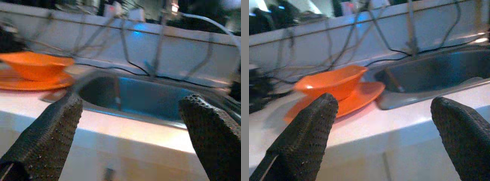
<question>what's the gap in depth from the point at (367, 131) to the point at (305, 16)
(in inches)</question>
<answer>13.9 inches</answer>
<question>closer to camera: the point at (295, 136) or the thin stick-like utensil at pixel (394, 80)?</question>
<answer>The point at (295, 136)</answer>
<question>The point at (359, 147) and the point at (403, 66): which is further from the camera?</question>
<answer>The point at (403, 66)</answer>
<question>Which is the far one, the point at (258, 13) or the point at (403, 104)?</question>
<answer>The point at (258, 13)</answer>
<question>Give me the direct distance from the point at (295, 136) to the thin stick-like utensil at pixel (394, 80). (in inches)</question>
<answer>24.2 inches</answer>
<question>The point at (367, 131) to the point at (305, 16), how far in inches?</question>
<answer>22.6 inches</answer>
